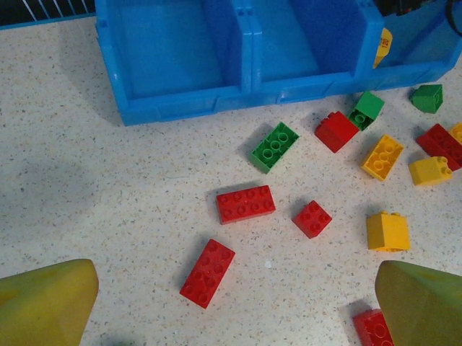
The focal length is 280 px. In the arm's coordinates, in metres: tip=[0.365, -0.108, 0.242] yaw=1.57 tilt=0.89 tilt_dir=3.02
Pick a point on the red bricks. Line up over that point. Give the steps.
Red bricks: pixel (245, 204)
Where the gripper would land: (204, 287)
Error right in the image ~ 0.043 m
Error up in the image ~ 0.090 m
Image right, in the arm's axes = (cos(yaw), sin(yaw)) = (cos(1.57), sin(1.57)) = (0.001, 1.000)
Image up, in the arm's axes = (-sin(yaw), cos(yaw)) = (-1.000, 0.001)
Move = error right * image right + error up * image up = 0.043 * (0.001, 1.000) + 0.090 * (-1.000, 0.001) = (-0.090, 0.043) m
New position = tip + move = (0.365, -0.108) + (-0.090, 0.043) = (0.275, -0.065) m
Length of the move = sqrt((-0.090)**2 + 0.043**2) = 0.100 m
Already lined up (within 0.02 m)? 0.100 >= 0.02, so no
